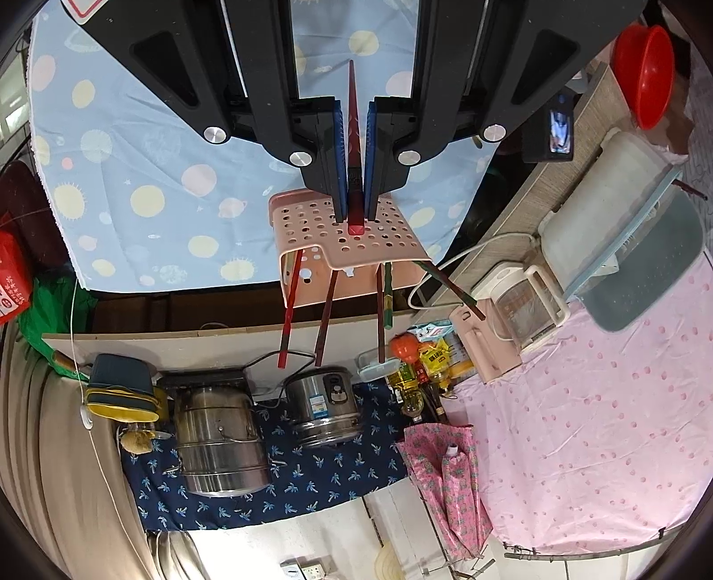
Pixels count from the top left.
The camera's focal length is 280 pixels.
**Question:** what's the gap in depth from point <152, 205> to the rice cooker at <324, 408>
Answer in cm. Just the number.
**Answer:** 53.2

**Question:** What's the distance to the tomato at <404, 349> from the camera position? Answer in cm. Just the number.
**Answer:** 84.6

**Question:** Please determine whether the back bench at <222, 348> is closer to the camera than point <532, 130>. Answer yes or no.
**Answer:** no

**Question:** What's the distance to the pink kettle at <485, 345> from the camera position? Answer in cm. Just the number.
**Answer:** 66.3

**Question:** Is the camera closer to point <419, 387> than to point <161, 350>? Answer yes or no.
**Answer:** no

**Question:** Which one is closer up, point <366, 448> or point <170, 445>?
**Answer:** point <170, 445>

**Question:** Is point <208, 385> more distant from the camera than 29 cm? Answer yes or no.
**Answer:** yes

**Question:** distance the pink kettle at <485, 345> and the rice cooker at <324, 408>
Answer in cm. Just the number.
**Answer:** 52.4

